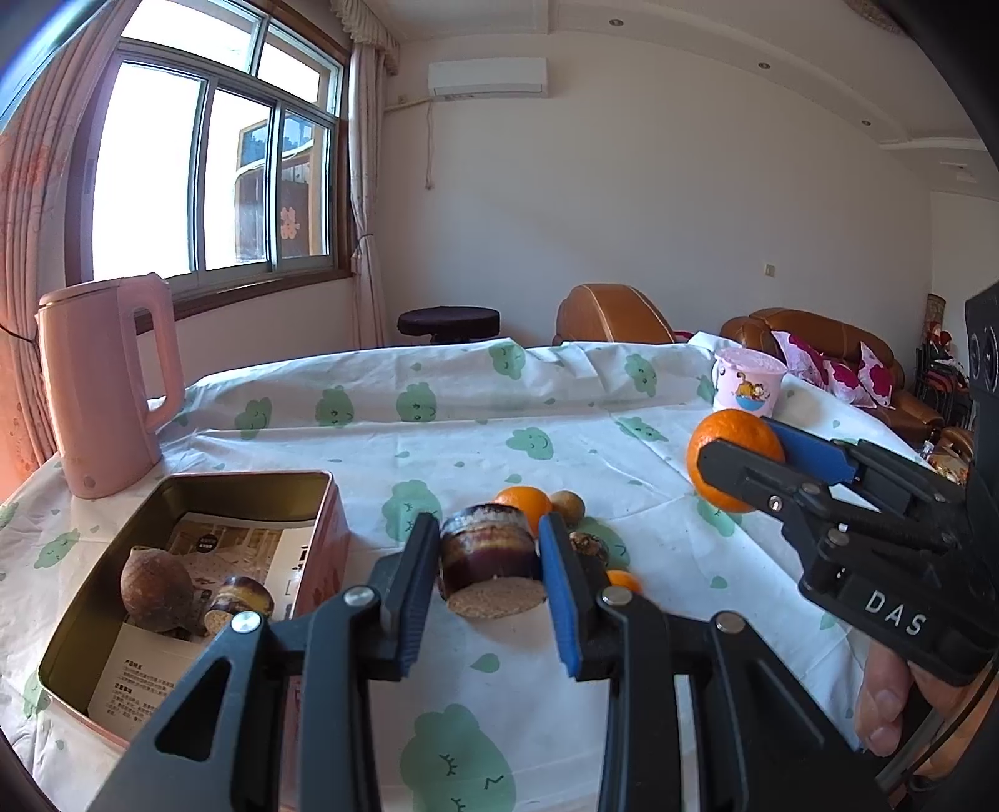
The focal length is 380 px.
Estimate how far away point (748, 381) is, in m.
0.380
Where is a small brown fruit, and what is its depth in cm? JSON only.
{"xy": [567, 503], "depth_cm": 25.2}
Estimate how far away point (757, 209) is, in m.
1.939
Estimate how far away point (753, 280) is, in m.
2.164
